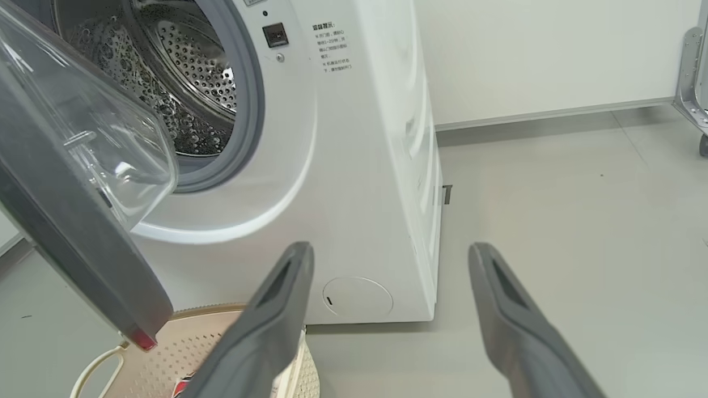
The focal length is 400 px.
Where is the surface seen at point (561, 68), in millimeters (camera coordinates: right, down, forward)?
(520, -327, 1008)

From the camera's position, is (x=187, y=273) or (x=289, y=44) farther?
(x=187, y=273)

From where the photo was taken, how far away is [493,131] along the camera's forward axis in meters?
1.254

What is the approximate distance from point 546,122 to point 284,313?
1302 mm

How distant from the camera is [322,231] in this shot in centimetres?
57.0

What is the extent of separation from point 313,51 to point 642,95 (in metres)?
0.959

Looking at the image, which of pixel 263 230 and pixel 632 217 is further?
pixel 632 217

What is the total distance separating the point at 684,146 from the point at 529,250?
1.704ft

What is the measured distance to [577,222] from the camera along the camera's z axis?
0.797 meters

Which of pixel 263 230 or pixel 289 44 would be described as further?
pixel 263 230

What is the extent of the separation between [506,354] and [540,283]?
2.253ft

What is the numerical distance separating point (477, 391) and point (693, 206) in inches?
23.33

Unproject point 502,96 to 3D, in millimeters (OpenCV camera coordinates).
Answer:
(395, -273, 1084)

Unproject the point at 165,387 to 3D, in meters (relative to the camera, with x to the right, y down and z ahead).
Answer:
(-0.315, 0.313, 0.634)

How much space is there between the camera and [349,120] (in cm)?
47.1

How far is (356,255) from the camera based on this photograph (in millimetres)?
585

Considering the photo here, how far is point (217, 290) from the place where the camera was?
683 millimetres

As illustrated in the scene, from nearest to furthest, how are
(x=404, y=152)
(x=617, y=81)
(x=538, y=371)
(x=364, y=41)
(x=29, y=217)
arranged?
(x=538, y=371) < (x=29, y=217) < (x=364, y=41) < (x=404, y=152) < (x=617, y=81)

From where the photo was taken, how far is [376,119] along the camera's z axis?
1.524 feet

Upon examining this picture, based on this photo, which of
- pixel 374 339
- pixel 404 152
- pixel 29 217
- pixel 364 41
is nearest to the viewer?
pixel 29 217

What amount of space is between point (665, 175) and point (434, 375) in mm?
707

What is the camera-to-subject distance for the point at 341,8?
0.412m

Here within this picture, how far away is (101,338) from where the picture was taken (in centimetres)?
87.9
